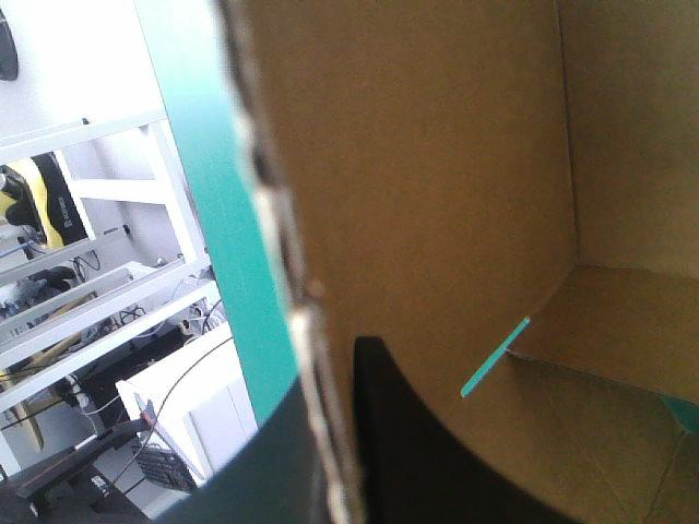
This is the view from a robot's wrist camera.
* **the spot at pixel (x=224, y=438) depth value (metres):** 1.57
* **distance camera to the spot at pixel (x=56, y=340) (metres):** 1.81
* **nearest pick (the spot at pixel (x=311, y=380), the spot at pixel (x=225, y=429)):** spot at pixel (x=311, y=380)
* **foreground pick, the spot at pixel (x=62, y=213) vs the spot at pixel (x=514, y=497):** spot at pixel (x=514, y=497)
* **the spot at pixel (x=163, y=389) z distance from camera (metres):** 1.66
* **estimated 3D distance, the spot at pixel (x=62, y=213) to the spot at pixel (x=311, y=380) (metres):** 3.27
